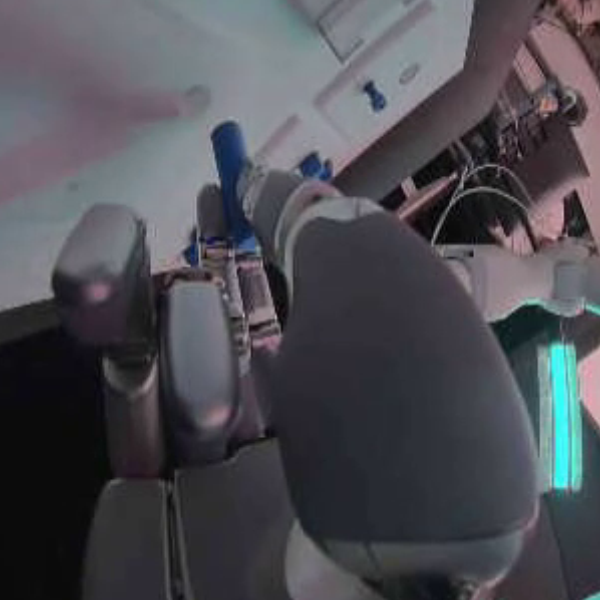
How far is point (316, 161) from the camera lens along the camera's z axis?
9.76 inches

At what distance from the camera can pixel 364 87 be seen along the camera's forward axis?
19.2 centimetres

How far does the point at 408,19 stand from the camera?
0.464 feet

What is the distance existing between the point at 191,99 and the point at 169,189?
69 millimetres

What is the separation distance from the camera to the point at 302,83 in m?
0.163

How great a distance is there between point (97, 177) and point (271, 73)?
11.4 cm

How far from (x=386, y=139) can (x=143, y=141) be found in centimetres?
31.7

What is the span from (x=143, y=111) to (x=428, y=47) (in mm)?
232

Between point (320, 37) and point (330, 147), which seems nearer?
point (320, 37)

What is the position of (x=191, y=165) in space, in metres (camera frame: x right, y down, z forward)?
(-0.076, -0.074, 0.170)

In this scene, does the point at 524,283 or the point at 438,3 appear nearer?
the point at 438,3

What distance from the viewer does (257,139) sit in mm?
192

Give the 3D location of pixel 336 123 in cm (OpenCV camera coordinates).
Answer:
(3.3, -13.1, 22.8)

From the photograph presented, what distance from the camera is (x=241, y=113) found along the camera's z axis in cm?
15.7

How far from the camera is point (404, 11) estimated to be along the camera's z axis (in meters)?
0.135

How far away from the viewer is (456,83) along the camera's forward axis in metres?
0.285

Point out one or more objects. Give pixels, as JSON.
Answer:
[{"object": "small blue peg", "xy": [227, 155]}]

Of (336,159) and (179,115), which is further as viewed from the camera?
(336,159)
